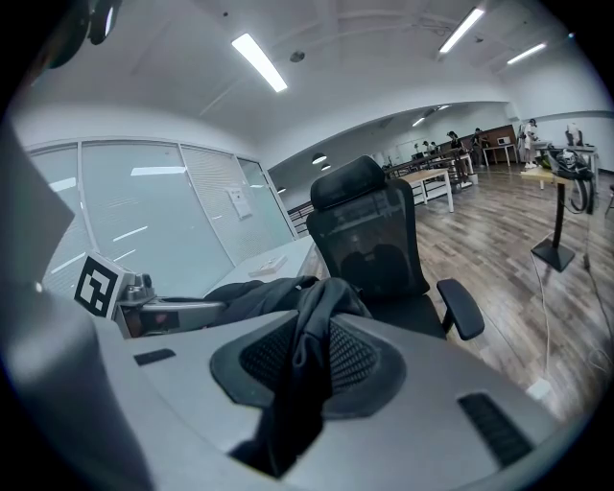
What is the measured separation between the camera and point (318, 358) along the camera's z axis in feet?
0.305

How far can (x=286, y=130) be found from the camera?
270.0 centimetres

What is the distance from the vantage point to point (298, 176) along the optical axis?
4152 millimetres

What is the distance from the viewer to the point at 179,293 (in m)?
0.891

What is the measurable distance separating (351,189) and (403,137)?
4.696 metres

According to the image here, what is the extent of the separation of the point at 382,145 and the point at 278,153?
2.984 m

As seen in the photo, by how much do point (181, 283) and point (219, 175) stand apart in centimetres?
149.2

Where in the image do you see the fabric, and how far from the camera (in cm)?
(312, 326), 9.9 cm

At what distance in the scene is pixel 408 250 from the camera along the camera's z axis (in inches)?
21.67

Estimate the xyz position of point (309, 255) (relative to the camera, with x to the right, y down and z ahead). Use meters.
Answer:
(-0.006, 0.082, 0.932)

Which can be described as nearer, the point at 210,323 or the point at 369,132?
the point at 210,323

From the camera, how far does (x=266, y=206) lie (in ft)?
8.871

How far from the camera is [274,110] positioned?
8.349 ft

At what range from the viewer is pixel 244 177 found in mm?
2240

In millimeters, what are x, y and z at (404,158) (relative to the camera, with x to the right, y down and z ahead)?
(2799, -2511, 3507)

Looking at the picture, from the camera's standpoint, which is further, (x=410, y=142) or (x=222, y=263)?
(x=410, y=142)

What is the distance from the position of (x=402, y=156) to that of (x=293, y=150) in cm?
322.8

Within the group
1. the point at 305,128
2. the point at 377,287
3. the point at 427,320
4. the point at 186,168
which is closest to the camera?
the point at 427,320
